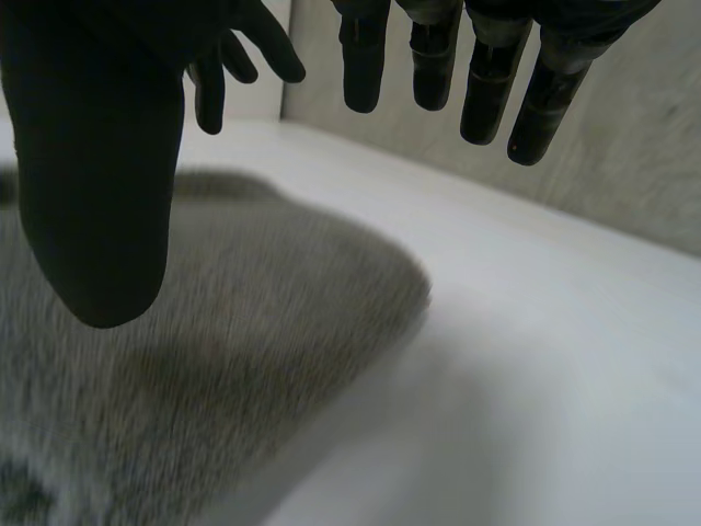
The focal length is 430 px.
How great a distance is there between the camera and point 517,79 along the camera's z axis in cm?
60.2

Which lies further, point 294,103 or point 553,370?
point 294,103

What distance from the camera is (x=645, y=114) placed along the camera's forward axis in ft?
1.686

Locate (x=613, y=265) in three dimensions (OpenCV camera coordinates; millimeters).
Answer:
(266, 6, 426)

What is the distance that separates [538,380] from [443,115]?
1.774 feet

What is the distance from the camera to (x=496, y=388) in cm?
22.1

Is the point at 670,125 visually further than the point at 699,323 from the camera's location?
Yes

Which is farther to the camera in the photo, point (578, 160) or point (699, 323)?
point (578, 160)

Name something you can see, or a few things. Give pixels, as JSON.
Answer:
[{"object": "towel", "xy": [198, 363]}]

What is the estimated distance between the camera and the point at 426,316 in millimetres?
275

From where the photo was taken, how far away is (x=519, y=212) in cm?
56.1

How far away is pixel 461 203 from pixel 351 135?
1.117 feet

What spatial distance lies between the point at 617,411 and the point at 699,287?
0.906 feet

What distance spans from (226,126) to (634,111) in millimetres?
617

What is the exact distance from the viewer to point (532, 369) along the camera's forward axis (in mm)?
242

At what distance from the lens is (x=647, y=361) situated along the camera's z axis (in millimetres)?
269

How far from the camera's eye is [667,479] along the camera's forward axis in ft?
0.596

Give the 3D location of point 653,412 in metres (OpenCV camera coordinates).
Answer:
(0.160, 0.080, 0.223)
